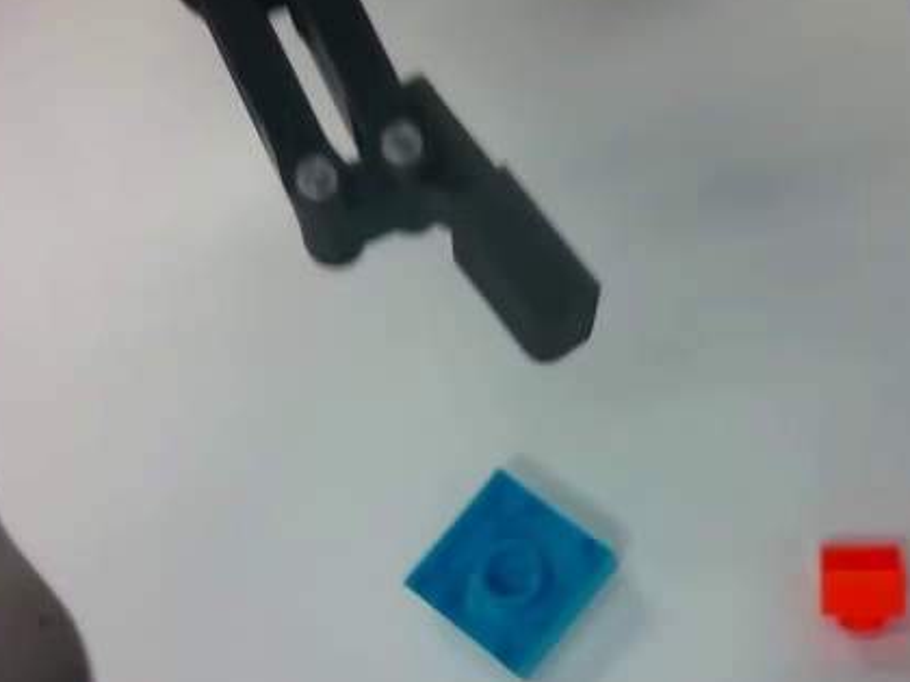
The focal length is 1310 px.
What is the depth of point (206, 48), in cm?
33.5
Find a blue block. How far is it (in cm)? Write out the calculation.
Position in the image: (512, 570)
Endpoints: (456, 524), (573, 620)
Apparent span = √((573 − 456)² + (620 − 524)²) = 151 px
Physical span ≈ 3.1 cm
Distance = focal length × physical span ÷ apparent span = 1310 × 3.1 ÷ 151 = 26.9 cm
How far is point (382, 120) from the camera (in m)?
0.154
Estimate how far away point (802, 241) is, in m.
0.286
